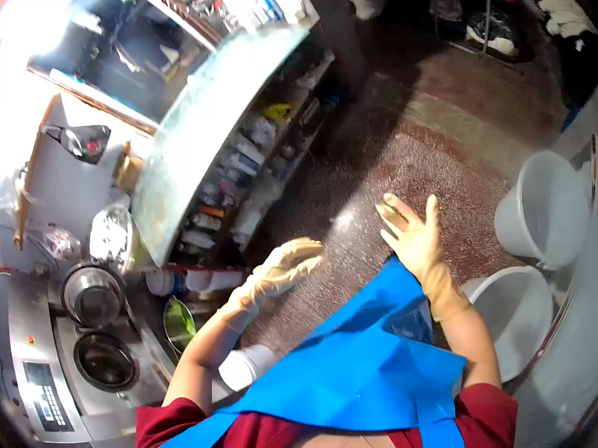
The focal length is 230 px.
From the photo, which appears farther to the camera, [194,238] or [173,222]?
[194,238]

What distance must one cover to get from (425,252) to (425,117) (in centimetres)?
140.7

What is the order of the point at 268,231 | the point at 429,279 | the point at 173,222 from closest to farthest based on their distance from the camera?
1. the point at 429,279
2. the point at 173,222
3. the point at 268,231

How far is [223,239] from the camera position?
130.3 cm

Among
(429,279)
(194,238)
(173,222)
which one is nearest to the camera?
(429,279)

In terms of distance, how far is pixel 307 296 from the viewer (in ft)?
4.77

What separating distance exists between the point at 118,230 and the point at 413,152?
1.92m

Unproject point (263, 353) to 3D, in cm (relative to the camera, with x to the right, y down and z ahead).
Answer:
(-23.8, 85.8, 134.2)

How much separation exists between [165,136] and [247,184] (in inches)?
24.86

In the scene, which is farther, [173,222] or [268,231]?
[268,231]

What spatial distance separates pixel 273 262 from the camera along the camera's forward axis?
0.41 m

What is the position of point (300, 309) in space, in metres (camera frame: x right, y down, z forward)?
(0.008, 0.575, 1.466)

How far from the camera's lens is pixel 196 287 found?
146.6cm

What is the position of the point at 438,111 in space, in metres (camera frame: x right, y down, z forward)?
(1.007, -0.805, 1.287)

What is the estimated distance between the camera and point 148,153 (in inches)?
49.50

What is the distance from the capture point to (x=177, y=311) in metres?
1.56

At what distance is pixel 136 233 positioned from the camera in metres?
1.43

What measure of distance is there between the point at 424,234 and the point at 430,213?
39 millimetres

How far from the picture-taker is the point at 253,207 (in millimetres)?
1350

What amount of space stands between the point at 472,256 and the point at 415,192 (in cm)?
53.5

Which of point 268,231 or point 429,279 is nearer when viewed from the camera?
point 429,279

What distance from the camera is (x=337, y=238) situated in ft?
4.72

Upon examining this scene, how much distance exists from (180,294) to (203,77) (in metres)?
1.77
